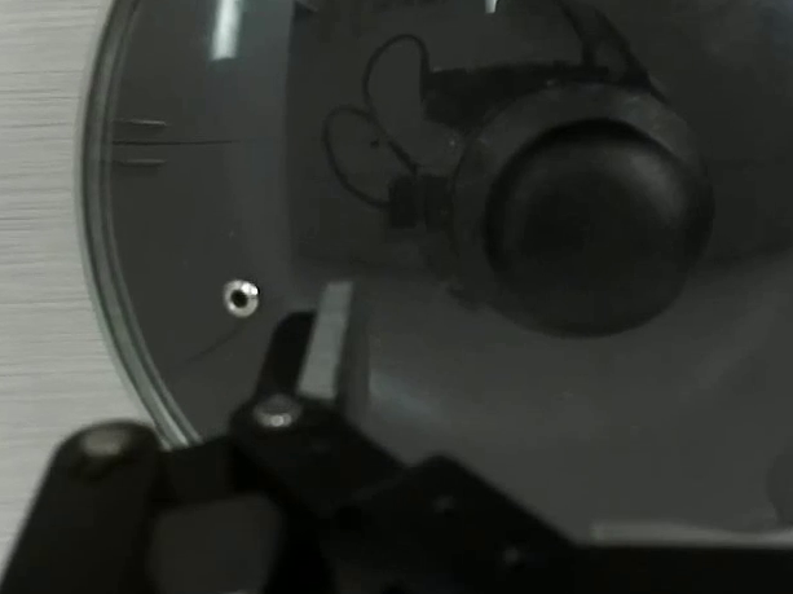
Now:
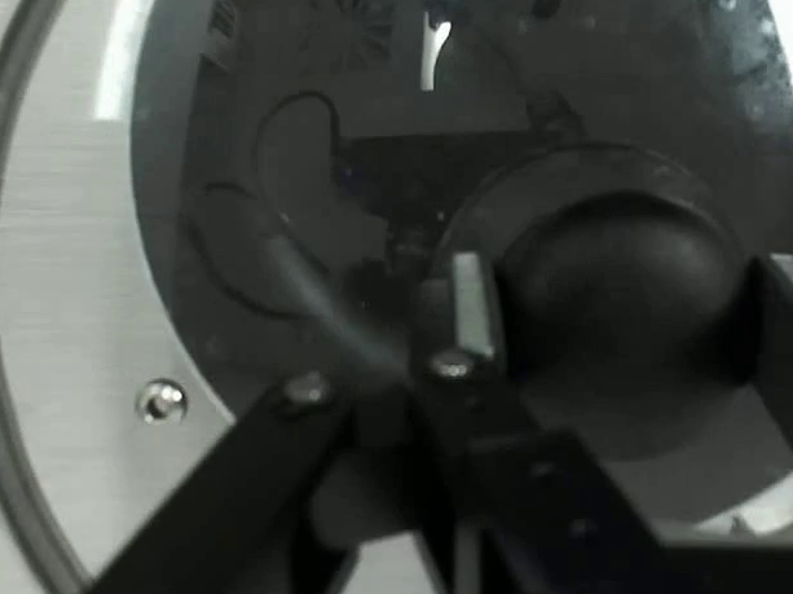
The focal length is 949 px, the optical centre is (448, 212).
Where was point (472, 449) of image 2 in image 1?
on the gripper
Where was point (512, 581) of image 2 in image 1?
on the gripper
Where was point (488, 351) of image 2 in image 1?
on the gripper
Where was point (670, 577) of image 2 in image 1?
on the gripper
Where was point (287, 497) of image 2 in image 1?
on the gripper
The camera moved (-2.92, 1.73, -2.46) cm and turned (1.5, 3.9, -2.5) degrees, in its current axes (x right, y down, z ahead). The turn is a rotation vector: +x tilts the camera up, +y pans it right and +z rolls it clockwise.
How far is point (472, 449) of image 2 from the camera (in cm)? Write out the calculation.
In image 1: it moves with the camera, so can't triangulate
Depth ≈ 10.4 cm
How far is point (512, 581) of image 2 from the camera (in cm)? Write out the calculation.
In image 1: it moves with the camera, so can't triangulate
Depth ≈ 9.2 cm
